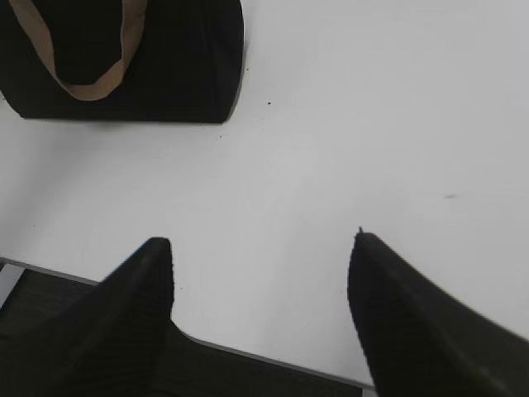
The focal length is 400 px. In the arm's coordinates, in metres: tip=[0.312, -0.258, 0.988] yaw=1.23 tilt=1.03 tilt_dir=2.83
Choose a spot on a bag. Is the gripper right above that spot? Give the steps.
Bag: pixel (165, 66)
Where the gripper would land: (272, 381)
Error right in the picture ~ -0.097 m
Error up in the picture ~ 0.276 m
Picture right, in the arm's axes = (cos(yaw), sin(yaw)) = (cos(1.23), sin(1.23)) = (0.334, 0.942)
Picture up, in the arm's axes = (-sin(yaw), cos(yaw)) = (-0.942, 0.334)
Move = error right * picture right + error up * picture up = -0.097 * (0.334, 0.942) + 0.276 * (-0.942, 0.334) = (-0.292, 0.001) m
New position = tip + move = (0.312, -0.258) + (-0.292, 0.001) = (0.020, -0.257) m
Length of the move = sqrt((-0.292)**2 + 0.001**2) = 0.292 m
Lined up (within 0.02 m)? 0.292 >= 0.02, so no
